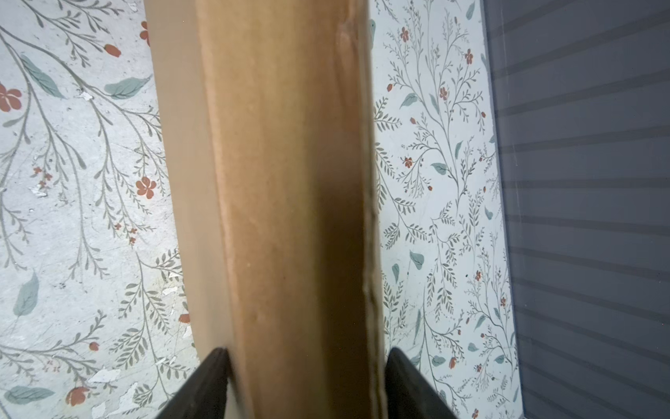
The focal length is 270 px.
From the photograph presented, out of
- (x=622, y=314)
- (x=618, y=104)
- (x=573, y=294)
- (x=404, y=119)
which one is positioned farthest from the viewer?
(x=573, y=294)

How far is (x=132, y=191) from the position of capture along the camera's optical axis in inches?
7.09

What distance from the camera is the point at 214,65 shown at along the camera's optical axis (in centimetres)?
6.3

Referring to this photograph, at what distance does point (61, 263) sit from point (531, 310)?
66.3 centimetres

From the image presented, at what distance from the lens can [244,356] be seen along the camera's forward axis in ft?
0.238

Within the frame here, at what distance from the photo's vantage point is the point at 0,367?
0.474ft

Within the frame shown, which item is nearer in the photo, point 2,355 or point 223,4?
point 223,4

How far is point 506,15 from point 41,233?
59.4cm

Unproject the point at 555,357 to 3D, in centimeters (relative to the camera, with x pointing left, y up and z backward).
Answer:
(-38.5, -24.5, -51.6)

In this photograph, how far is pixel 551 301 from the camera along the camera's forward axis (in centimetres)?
49.4

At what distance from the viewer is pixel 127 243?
180 mm

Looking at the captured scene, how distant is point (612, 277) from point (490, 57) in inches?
13.80

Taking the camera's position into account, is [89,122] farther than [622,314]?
No

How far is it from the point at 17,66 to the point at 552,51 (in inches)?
22.30

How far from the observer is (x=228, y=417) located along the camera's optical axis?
0.089 meters

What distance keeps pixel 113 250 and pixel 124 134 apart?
0.257 ft

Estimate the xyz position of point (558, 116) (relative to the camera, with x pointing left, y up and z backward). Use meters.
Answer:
(-0.313, 0.124, -0.416)

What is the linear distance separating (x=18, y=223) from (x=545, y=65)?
0.593 meters

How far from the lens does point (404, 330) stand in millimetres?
352

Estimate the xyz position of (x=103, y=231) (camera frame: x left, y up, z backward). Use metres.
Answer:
(0.164, -0.015, -0.171)

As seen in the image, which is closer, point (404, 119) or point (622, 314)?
point (404, 119)

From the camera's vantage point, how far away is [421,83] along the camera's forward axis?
34.5 centimetres

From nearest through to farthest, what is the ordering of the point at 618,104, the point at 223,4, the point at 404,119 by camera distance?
the point at 223,4 < the point at 404,119 < the point at 618,104
